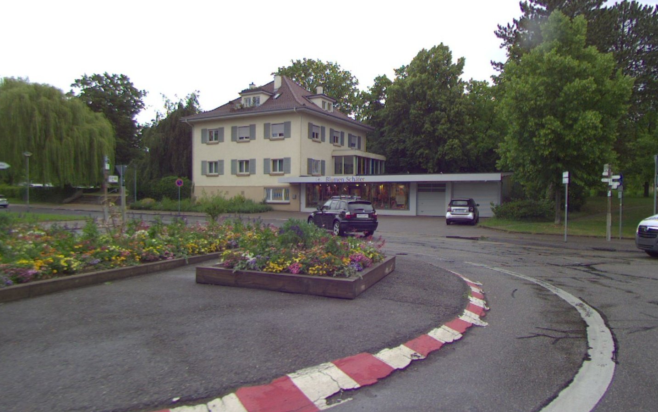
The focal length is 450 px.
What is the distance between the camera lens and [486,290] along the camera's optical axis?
300 inches

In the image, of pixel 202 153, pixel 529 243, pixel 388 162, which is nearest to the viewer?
pixel 529 243

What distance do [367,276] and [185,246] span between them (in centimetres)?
390

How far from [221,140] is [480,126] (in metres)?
27.5

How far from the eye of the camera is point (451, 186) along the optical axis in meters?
34.3

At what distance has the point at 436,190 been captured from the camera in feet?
114

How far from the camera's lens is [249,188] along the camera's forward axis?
143 feet

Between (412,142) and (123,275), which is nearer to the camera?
(123,275)

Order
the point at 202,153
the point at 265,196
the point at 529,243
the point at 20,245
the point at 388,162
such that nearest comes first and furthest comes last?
the point at 20,245 → the point at 529,243 → the point at 265,196 → the point at 202,153 → the point at 388,162

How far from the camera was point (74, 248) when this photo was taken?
7042mm

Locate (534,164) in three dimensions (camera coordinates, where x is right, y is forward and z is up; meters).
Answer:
(10.09, 22.01, 1.96)

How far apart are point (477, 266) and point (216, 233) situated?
594 cm

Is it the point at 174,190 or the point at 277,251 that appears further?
the point at 174,190

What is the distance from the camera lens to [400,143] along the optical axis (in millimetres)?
49248

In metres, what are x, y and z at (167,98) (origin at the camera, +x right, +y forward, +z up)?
(-18.21, 50.98, 11.63)

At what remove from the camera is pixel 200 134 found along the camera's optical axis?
4661cm

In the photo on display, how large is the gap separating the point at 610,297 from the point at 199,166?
43951 millimetres

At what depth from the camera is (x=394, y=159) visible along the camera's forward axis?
169 ft

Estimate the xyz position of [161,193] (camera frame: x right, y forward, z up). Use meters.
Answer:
(-18.23, 49.21, 1.32)

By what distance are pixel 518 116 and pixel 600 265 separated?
12.5 meters

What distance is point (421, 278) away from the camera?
759cm

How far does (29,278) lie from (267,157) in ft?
122

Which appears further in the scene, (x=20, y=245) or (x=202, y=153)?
(x=202, y=153)
